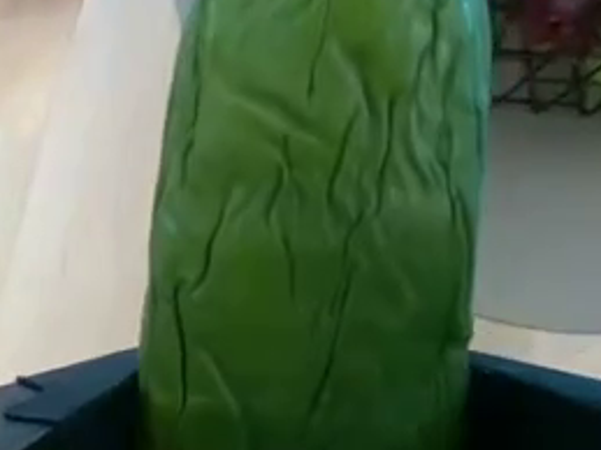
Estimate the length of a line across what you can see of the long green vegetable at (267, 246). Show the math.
Physical size ~ 3.5 cm
Edge pixels: (152, 243), (472, 253)
Size in pixels = sqrt((472 - 152)**2 + (253 - 243)**2) = 320 px
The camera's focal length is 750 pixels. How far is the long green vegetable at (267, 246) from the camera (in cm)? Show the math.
Depth = focal length * physical size / size in pixels = 750 * 3.5 / 320 = 8.2 cm
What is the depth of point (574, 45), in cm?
32.1
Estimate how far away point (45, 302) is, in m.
0.325
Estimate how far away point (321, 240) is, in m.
0.079
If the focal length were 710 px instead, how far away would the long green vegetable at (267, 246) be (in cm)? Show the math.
Depth = focal length * physical size / size in pixels = 710 * 3.5 / 320 = 7.8 cm
